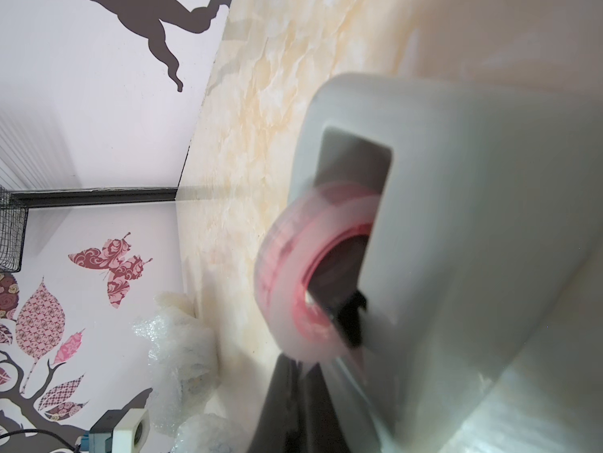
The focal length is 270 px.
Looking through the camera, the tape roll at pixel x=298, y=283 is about 6.6 cm away.
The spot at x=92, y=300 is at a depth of 72.0 cm.
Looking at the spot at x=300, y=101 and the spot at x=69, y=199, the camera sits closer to the spot at x=300, y=101.
